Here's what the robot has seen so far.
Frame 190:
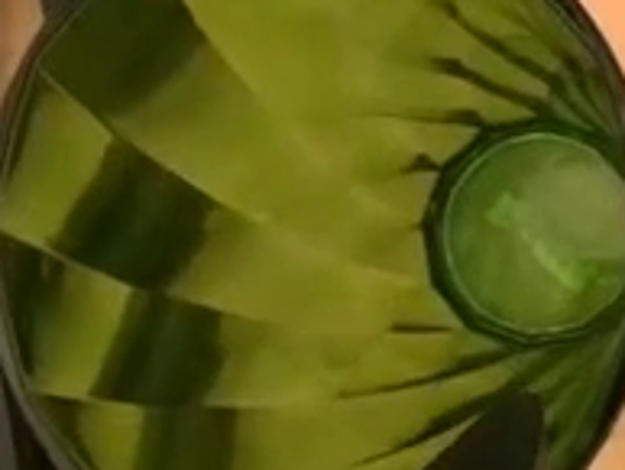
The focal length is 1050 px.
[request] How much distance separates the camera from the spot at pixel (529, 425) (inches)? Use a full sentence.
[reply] Seen from the camera, the spot at pixel (529, 425) lies at a depth of 3.6 in.
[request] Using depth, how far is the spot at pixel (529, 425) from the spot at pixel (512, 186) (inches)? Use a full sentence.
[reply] The vector from the spot at pixel (529, 425) to the spot at pixel (512, 186) has a length of 6.7 in.
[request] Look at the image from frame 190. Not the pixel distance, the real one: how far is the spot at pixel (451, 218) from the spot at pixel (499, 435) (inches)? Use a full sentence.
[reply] The estimated distance from the spot at pixel (499, 435) to the spot at pixel (451, 218) is 6.8 in.
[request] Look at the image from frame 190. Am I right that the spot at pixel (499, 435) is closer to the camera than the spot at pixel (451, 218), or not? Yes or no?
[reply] Yes
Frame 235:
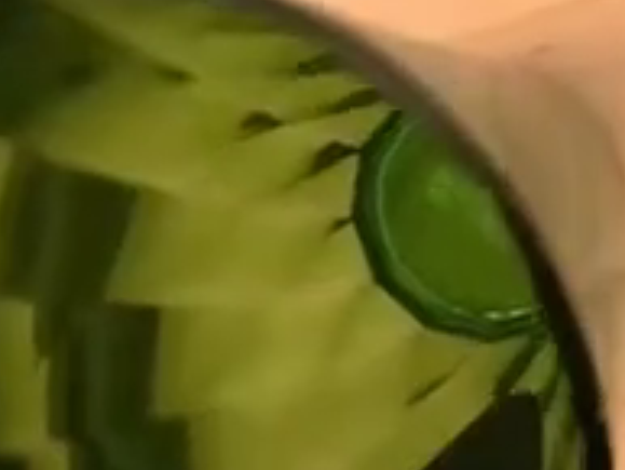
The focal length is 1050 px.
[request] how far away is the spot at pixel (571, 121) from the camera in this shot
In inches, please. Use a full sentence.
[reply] The spot at pixel (571, 121) has a depth from the camera of 8.8 in.
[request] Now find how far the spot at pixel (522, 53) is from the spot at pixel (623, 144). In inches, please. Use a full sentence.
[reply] A string stretched from the spot at pixel (623, 144) to the spot at pixel (522, 53) would measure 1.2 in.
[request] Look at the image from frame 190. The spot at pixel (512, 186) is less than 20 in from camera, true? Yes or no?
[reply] Yes
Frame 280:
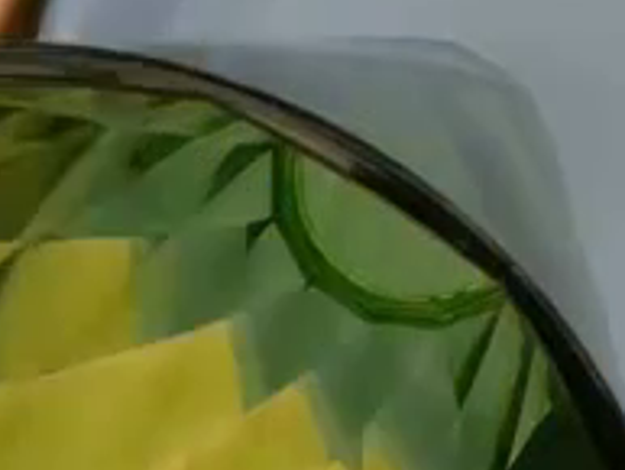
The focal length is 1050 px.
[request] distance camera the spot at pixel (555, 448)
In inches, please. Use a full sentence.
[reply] Along the camera's viewing axis, the spot at pixel (555, 448) is 3.4 in out.
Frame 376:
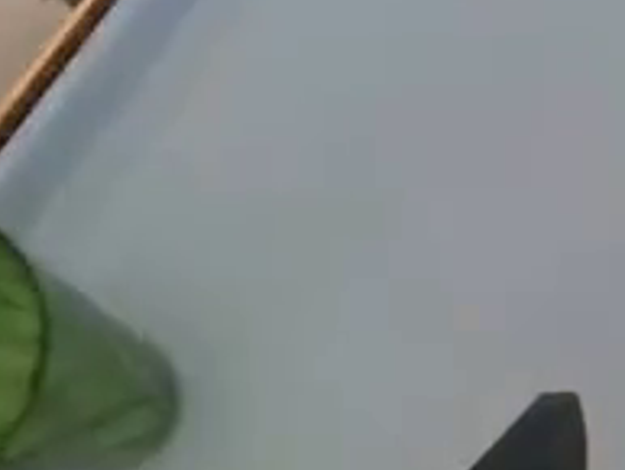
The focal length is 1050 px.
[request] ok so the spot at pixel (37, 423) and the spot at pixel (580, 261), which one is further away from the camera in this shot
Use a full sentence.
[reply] For the spot at pixel (37, 423) versus the spot at pixel (580, 261), the deeper object is the spot at pixel (580, 261).
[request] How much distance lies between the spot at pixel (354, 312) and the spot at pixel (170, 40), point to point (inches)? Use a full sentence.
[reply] The Euclidean distance from the spot at pixel (354, 312) to the spot at pixel (170, 40) measures 6.1 in.
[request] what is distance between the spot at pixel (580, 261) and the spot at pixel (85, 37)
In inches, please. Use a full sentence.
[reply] The actual distance between the spot at pixel (580, 261) and the spot at pixel (85, 37) is close to 9.8 in.
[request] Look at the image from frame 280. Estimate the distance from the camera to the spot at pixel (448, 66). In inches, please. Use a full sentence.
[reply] Measured from the camera, the spot at pixel (448, 66) is 10.2 in away.
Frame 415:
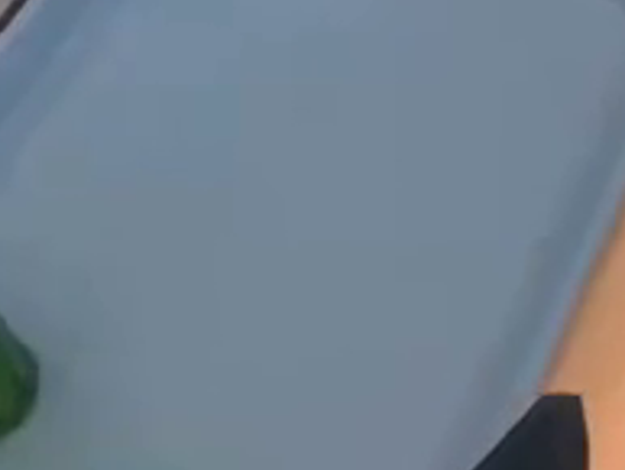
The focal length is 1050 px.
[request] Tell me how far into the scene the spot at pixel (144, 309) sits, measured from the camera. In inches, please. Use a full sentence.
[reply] The camera depth at the spot at pixel (144, 309) is 22.2 in.
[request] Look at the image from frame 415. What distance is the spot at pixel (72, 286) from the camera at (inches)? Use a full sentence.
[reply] Along the camera's viewing axis, the spot at pixel (72, 286) is 22.7 in out.
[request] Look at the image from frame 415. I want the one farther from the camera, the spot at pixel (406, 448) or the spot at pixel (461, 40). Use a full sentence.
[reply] When the spot at pixel (406, 448) and the spot at pixel (461, 40) are compared by camera distance, the farther is the spot at pixel (461, 40).
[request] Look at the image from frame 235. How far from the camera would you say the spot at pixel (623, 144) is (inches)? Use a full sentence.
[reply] From the look of it, the spot at pixel (623, 144) is 8.9 in from the camera.
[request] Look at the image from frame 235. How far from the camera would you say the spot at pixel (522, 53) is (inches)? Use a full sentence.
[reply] The spot at pixel (522, 53) is at a depth of 9.2 in.
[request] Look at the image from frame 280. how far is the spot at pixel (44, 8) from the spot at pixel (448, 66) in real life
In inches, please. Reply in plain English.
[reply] Straight-line distance, the spot at pixel (448, 66) to the spot at pixel (44, 8): 4.1 in.
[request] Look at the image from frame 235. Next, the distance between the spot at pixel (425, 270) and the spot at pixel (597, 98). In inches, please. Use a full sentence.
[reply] The distance from the spot at pixel (425, 270) to the spot at pixel (597, 98) is 2.2 in.
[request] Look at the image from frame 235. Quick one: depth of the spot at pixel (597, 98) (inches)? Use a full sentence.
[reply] The camera depth at the spot at pixel (597, 98) is 9.0 in.
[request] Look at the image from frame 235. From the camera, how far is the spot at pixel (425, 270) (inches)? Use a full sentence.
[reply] The camera sees the spot at pixel (425, 270) at a depth of 9.5 in.
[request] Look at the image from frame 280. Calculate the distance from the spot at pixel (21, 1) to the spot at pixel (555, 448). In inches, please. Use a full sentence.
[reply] The Euclidean distance from the spot at pixel (21, 1) to the spot at pixel (555, 448) measures 9.1 in.
